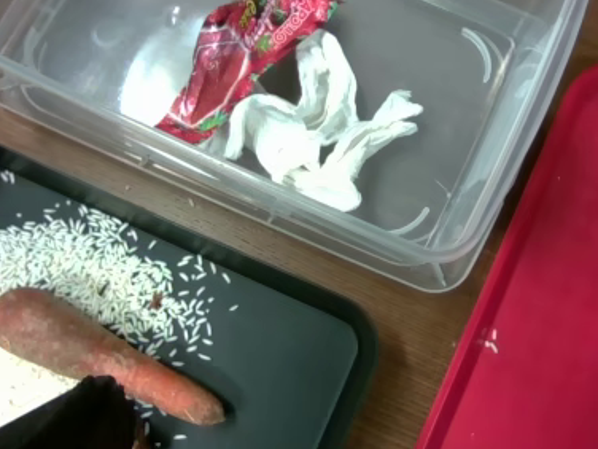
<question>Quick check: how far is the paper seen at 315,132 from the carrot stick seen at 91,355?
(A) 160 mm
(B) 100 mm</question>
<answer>A</answer>
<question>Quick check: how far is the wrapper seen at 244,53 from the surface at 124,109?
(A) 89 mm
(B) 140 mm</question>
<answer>A</answer>
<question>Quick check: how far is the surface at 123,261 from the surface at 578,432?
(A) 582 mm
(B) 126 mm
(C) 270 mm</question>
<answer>C</answer>
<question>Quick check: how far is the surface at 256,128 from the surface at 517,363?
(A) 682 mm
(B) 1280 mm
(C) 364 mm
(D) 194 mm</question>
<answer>D</answer>
